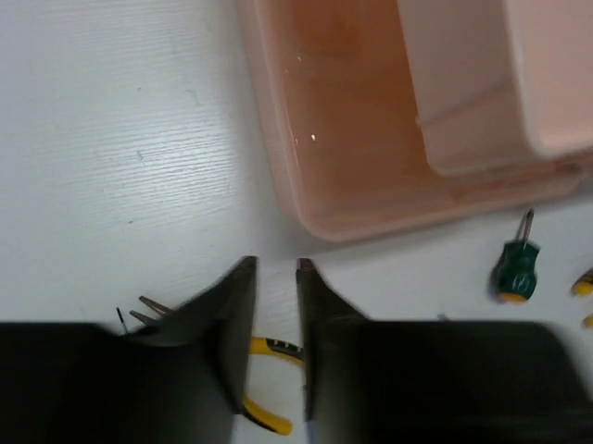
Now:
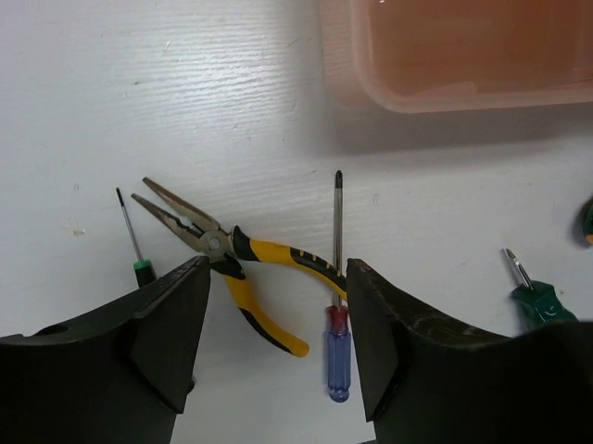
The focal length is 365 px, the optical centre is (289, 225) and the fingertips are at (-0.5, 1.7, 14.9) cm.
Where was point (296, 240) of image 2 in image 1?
[270, 331]
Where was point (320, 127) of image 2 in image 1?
[278, 237]
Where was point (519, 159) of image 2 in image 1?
[436, 241]
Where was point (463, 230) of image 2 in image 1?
[405, 303]
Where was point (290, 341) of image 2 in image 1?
[276, 422]
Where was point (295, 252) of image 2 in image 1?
[270, 342]
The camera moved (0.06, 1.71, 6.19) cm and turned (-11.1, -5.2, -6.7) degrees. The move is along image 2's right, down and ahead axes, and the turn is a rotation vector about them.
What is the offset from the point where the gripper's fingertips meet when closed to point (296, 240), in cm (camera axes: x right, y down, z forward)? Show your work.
Match in image 1: (270, 331)
Lens distortion: small
Corrected for the turn = (270, 331) rotated by (11.1, 5.2, 6.7) degrees = (296, 257)
Parallax in y = 257 - 240 = 17 px
Pixels from centre = 257 - 225 = 32 px
Depth = (focal length · move down - pixels from centre · move ahead) / parallax = (365 · 1.71 - 32 · 6.19) / 17 = (624.15 - 198.08) / 17 = 426.07 / 17 = 25.1 cm
Right of the camera = (x - centre x) · depth / focal length = (296 - 289) · 25.1 / 365 = 0.5 cm
Down from the camera = (y - centre y) · depth / focal length = (240 - 225) · 25.1 / 365 = 1.0 cm
From the fingertips = (right, down, depth) - fingertips = (0.5, 1.0, 25.1) - (-0.5, 1.7, 14.9) = (1.0, -0.7, 10.2) cm
Would closing now pinch that exact spot? no
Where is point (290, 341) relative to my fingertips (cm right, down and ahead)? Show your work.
Match in image 1: (276, 422)
Lens distortion: small
Corrected for the turn = (276, 422) rotated by (11.1, 5.2, 6.7) degrees = (292, 338)
Parallax in y = 338 - 341 = -3 px, too small to triangulate
Depth by eye ≈ 25.8 cm
Right of the camera = (x - centre x) · depth / focal length = (290 - 289) · 25.8 / 365 = 0.1 cm
Down from the camera = (y - centre y) · depth / focal length = (341 - 225) · 25.8 / 365 = 8.2 cm
From the fingertips = (right, down, depth) - fingertips = (0.1, 8.2, 25.8) - (-0.5, 1.7, 14.9) = (0.6, 6.5, 10.9) cm
Would closing now pinch that exact spot? no
